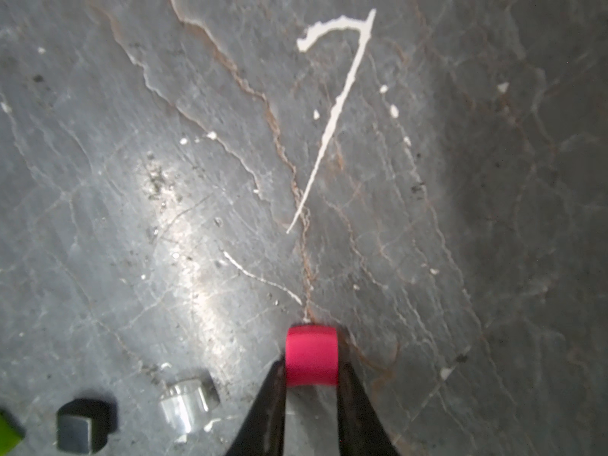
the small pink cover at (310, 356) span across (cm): 1.8
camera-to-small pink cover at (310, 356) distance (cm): 8.8
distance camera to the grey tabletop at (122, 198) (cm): 8.9
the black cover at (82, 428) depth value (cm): 9.5
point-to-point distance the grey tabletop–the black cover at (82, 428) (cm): 8.2
